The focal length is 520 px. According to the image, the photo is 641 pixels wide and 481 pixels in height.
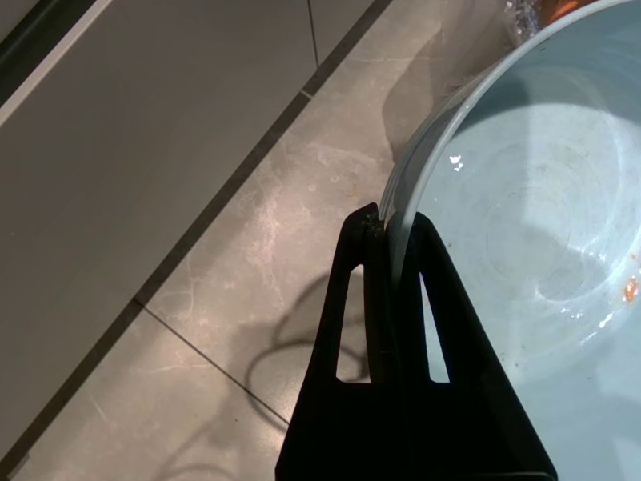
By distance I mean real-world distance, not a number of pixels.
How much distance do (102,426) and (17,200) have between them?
41.8cm

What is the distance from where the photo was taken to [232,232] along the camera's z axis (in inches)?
27.08

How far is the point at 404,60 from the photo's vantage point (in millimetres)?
727

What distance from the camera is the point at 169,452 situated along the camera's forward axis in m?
0.637

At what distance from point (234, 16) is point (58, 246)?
214 mm

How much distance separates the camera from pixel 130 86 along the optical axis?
34.6 centimetres

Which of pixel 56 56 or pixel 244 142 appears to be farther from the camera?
pixel 244 142

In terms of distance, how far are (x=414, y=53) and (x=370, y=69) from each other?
67 millimetres

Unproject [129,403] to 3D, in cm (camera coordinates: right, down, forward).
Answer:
(-23.6, 20.2, 64.8)

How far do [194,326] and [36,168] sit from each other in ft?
1.242

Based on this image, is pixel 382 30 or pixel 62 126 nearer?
pixel 62 126

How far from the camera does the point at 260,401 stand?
25.49 inches

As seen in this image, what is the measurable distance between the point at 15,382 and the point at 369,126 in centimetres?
49.8

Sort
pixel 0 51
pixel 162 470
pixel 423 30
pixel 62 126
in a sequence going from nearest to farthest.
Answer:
pixel 0 51 → pixel 62 126 → pixel 162 470 → pixel 423 30

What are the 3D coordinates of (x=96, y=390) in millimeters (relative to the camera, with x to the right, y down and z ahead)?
(-278, 187, 652)

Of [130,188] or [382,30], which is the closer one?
[130,188]

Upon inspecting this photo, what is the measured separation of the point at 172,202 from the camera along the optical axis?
50.5cm

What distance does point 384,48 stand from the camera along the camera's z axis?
0.732 meters

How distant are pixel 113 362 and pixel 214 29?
44.9 centimetres

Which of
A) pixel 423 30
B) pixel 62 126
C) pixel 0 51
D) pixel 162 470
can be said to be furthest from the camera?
pixel 423 30

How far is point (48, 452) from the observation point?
641mm

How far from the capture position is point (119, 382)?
0.653m

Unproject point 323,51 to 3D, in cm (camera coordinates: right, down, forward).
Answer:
(0.3, -21.4, 59.8)
